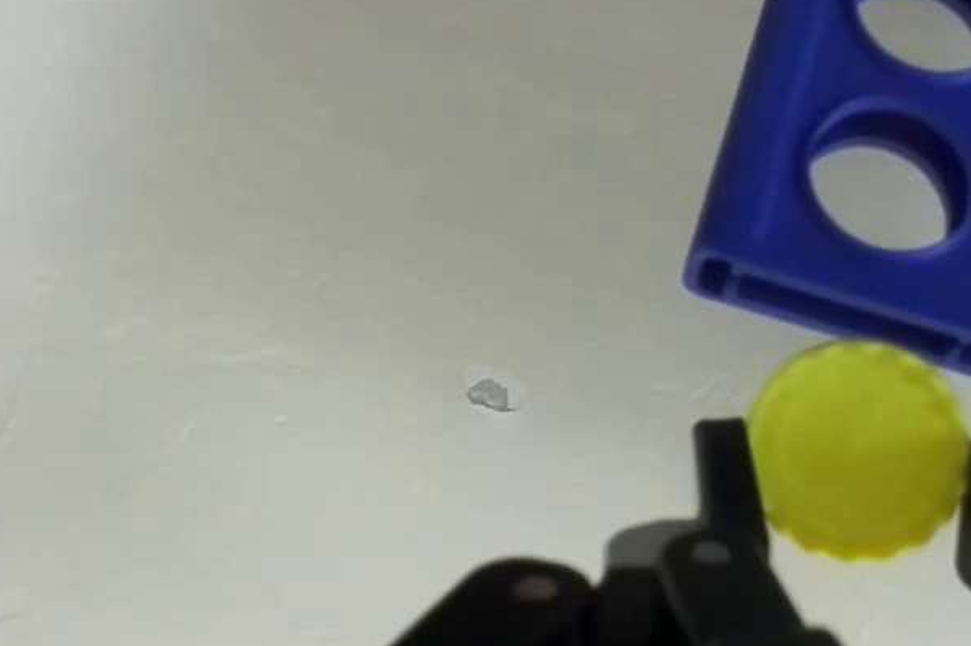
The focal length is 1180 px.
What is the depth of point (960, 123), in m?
0.184
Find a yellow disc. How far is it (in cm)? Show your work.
Location: (857, 451)
Edges: (839, 341), (882, 558)
Size in the image = √((882 - 839)² + (558 - 341)²) = 221 px
Real size ≈ 3.1 cm
Depth = focal length · real size / size in the image = 1180 · 3.1 / 221 = 16.6 cm
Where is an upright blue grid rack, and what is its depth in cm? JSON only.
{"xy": [753, 215], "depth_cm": 17.3}
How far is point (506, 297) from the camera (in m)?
0.362
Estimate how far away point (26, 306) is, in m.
0.343
